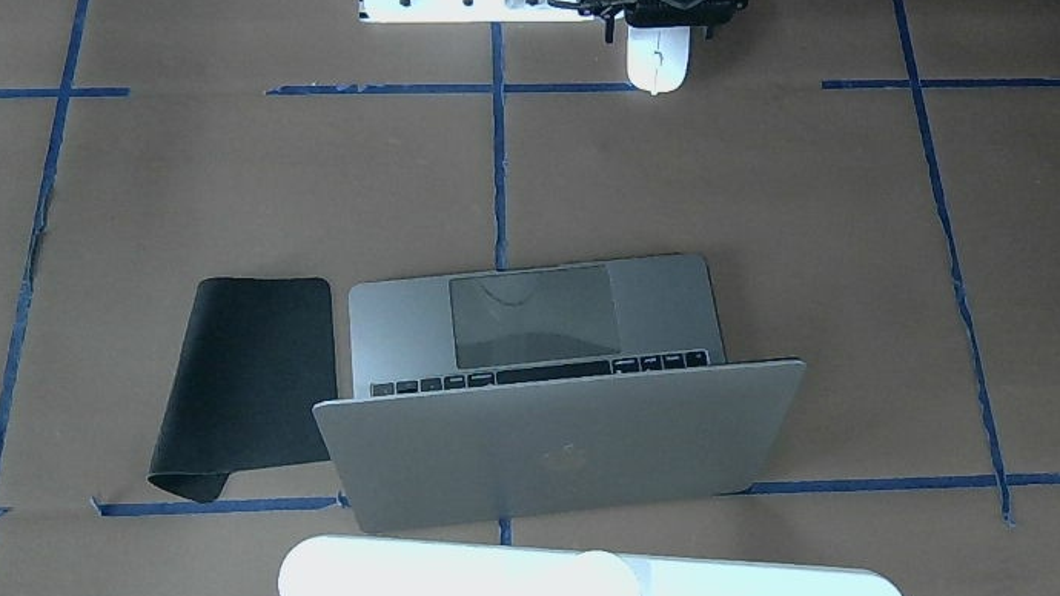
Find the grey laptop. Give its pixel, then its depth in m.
(583, 392), 0.656 m
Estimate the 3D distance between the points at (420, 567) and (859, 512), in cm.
48.1
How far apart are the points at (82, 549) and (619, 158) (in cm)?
55.5
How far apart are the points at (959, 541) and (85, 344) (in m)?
0.73
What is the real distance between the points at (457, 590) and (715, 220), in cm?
56.9
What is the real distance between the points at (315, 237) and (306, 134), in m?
0.11
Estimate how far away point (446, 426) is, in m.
0.67
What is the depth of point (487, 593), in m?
0.47
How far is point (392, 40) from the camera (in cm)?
101.5
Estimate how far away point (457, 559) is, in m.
0.47
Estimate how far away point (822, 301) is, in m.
0.92
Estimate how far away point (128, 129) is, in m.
0.96
